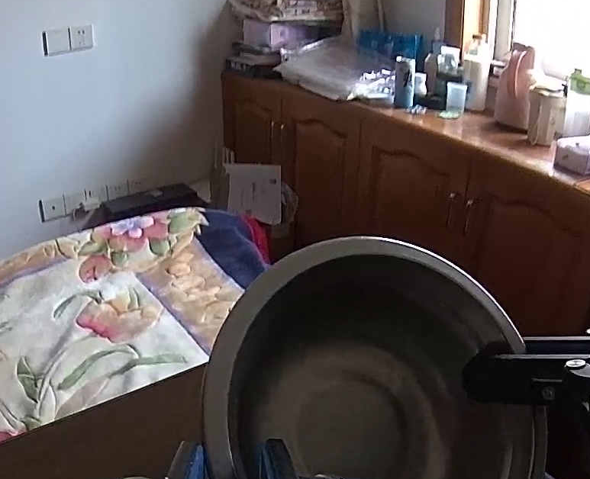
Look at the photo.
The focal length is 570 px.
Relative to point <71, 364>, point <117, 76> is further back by 3.6 feet.
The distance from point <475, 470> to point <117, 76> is 6.8 feet.
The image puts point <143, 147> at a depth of 7.1 feet.
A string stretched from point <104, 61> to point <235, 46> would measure 1.7 feet.
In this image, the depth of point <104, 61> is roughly 6.4 feet.
